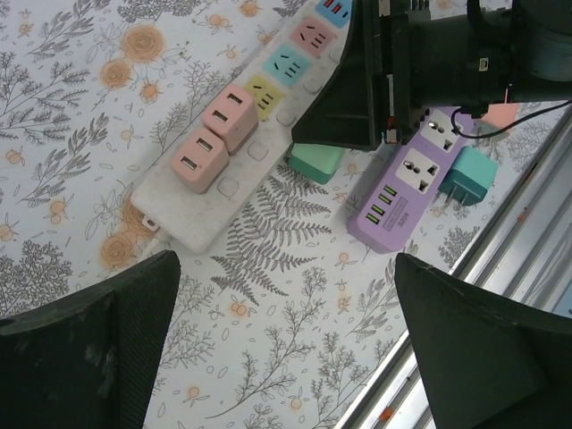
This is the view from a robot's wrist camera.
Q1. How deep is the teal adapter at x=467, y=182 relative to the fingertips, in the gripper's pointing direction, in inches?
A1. 6.2 in.

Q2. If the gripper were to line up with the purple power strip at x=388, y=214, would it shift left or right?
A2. Right.

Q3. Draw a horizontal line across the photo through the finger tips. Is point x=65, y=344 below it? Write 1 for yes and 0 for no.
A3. 1.

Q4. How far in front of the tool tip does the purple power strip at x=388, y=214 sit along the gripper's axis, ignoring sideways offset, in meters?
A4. 0.121 m.

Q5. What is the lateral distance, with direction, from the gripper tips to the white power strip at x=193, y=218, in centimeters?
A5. 7.7 cm to the left.

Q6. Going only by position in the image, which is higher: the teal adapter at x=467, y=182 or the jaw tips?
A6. The teal adapter at x=467, y=182.

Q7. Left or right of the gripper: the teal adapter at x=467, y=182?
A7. Right.

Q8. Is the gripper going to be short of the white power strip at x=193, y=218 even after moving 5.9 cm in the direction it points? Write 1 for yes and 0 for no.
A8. 1

